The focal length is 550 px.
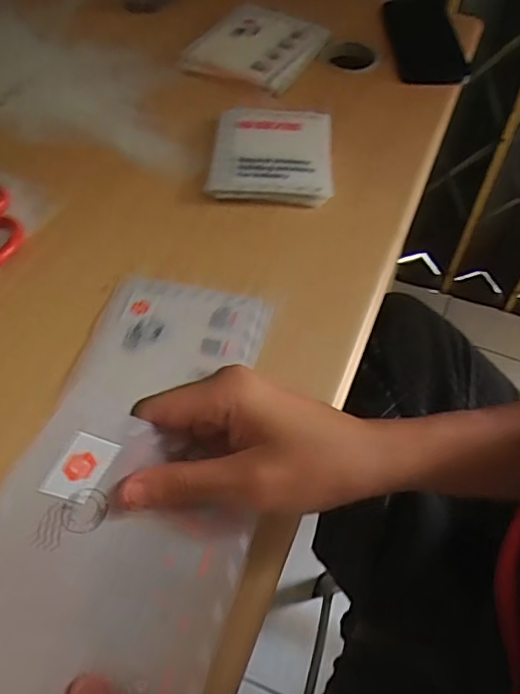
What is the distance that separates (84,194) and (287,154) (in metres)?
0.17

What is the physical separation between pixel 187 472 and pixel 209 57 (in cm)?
47.5

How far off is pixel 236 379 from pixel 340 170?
12.43 inches

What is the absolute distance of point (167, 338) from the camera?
0.40 metres

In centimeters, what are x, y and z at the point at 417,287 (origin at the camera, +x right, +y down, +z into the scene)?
(40.5, -15.2, 139.1)

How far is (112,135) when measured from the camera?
50.6cm

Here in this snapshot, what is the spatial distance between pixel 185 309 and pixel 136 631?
0.744 feet

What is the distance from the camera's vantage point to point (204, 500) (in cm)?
25.1

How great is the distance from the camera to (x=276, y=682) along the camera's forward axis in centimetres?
91.0

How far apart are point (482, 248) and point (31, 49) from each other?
1.00 meters

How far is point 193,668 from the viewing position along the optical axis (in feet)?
0.77

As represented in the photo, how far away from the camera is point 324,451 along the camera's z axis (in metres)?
0.25

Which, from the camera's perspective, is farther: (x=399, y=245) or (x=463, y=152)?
(x=463, y=152)

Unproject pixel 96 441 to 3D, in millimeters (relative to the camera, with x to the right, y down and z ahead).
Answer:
(-66, 38, 233)

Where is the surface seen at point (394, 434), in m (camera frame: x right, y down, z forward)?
(0.067, 0.043, 0.270)

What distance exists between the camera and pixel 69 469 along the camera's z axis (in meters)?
0.23

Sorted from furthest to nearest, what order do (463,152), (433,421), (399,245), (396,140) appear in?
(463,152), (396,140), (399,245), (433,421)

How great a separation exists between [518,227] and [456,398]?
0.76 metres

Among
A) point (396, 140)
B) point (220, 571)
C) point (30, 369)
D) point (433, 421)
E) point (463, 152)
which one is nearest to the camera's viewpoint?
point (220, 571)

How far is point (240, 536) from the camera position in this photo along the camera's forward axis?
0.25 metres

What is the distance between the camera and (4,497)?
0.22 meters

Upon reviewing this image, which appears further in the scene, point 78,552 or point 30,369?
point 30,369

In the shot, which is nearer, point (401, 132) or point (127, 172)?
point (127, 172)
